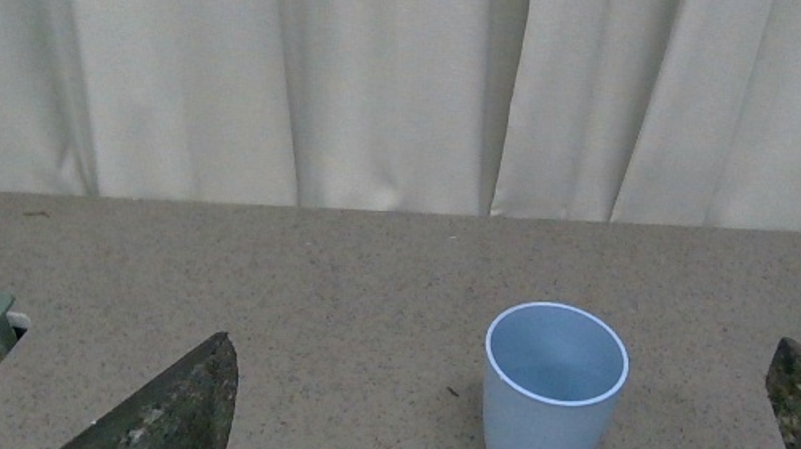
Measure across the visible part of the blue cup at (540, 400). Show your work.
Real size: about 7.1 cm
Edge pixels: (483, 398), (613, 404)
Size in pixels = sqrt((613 - 483)^2 + (404 - 398)^2) = 130 px
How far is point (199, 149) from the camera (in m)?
0.63
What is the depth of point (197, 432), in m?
0.08
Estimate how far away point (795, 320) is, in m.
0.56
